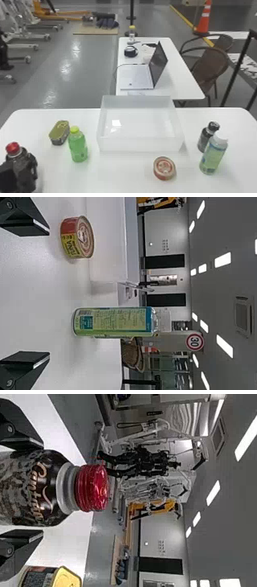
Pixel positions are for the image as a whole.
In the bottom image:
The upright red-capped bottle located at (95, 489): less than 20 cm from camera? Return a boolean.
true
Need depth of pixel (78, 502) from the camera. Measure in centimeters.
14.2 cm
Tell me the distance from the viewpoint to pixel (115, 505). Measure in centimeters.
413.2 cm
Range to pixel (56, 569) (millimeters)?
231 mm
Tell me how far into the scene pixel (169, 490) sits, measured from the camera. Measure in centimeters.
374.3 cm
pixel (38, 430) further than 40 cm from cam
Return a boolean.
false
